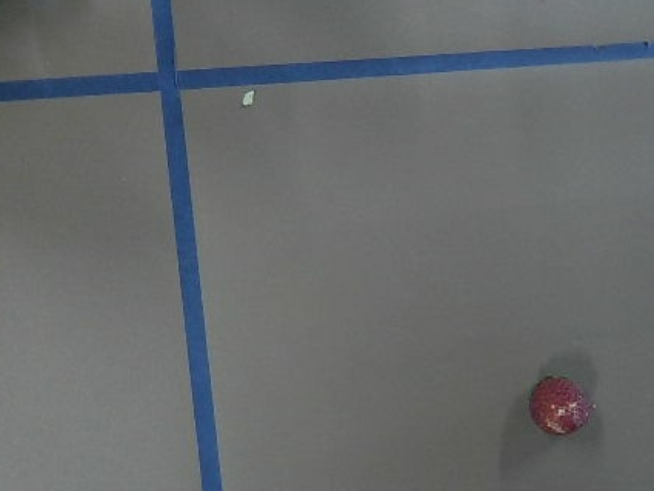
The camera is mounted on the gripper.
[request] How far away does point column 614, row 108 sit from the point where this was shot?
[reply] about 0.40 m
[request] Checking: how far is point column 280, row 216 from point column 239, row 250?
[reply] about 0.03 m
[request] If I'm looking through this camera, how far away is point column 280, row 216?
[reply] about 0.38 m
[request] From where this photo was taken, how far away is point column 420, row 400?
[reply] about 0.38 m
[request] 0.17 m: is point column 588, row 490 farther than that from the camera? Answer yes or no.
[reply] yes
